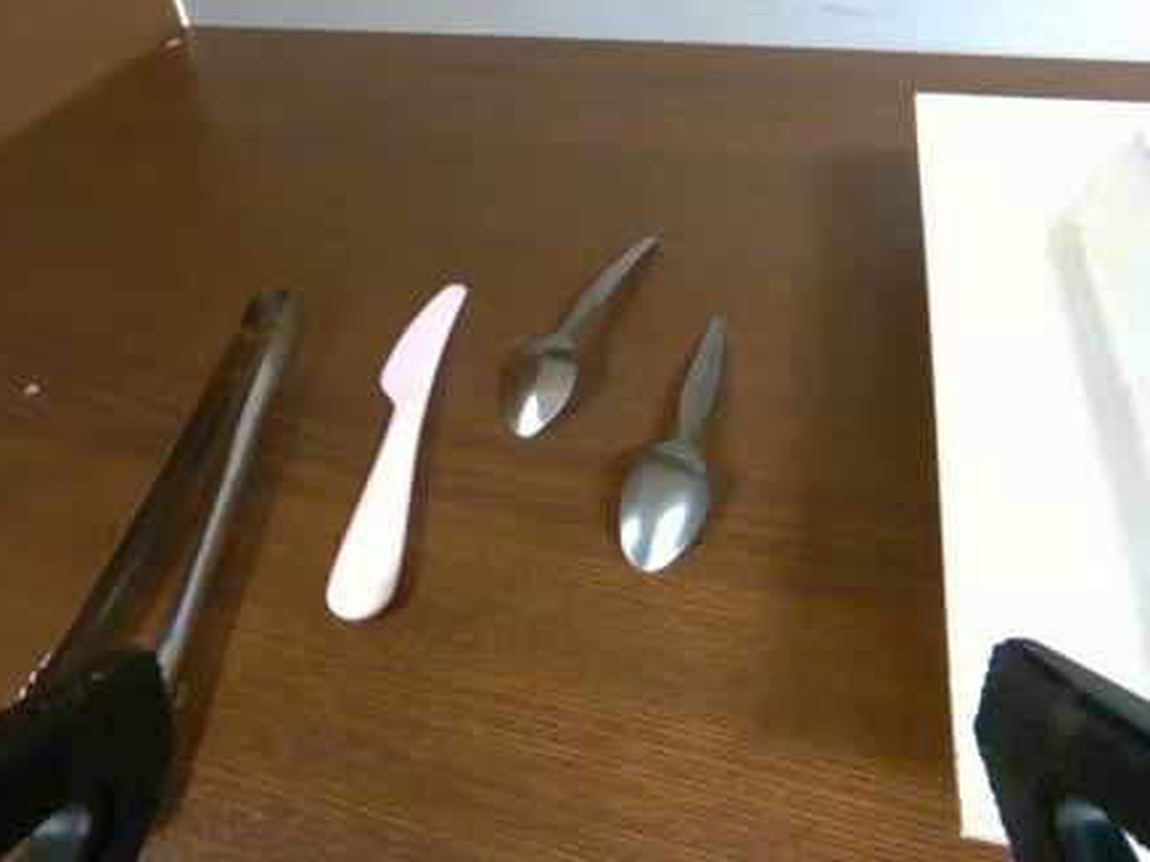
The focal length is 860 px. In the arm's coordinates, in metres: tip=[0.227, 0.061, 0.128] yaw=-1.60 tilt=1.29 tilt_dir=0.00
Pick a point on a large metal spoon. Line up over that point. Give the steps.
Large metal spoon: at (664, 501)
Where the gripper would land: below the image
Error right in the image: about 0.018 m
Error up in the image: about 0.131 m
Image right, in the arm's axes = (cos(yaw), sin(yaw)) = (cos(-1.60), sin(-1.60)) = (-0.029, -1.000)
Image up, in the arm's axes = (-sin(yaw), cos(yaw)) = (1.000, -0.029)
Move = error right * image right + error up * image up = 0.018 * (-0.029, -1.000) + 0.131 * (1.000, -0.029) = (0.130, -0.022) m
Goal = tip + move = (0.227, 0.061) + (0.130, -0.022) = (0.357, 0.039) m
Distance to move = sqrt(0.130^2 + (-0.022)^2) = 0.132 m
Lined up before moving (within 0.02 m)? 0.132 >= 0.02, so no
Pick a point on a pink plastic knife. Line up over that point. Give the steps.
Pink plastic knife: at (371, 553)
Where the gripper would land: below the image
Error right in the image: about -0.077 m
Error up in the image: about 0.120 m
Image right, in the arm's axes = (cos(yaw), sin(yaw)) = (cos(-1.60), sin(-1.60)) = (-0.029, -1.000)
Image up, in the arm's axes = (-sin(yaw), cos(yaw)) = (1.000, -0.029)
Move = error right * image right + error up * image up = -0.077 * (-0.029, -1.000) + 0.120 * (1.000, -0.029) = (0.122, 0.074) m
Goal = tip + move = (0.227, 0.061) + (0.122, 0.074) = (0.349, 0.135) m
Distance to move = sqrt(0.122^2 + 0.074^2) = 0.143 m
Lined up before moving (within 0.02 m)? 0.143 >= 0.02, so no
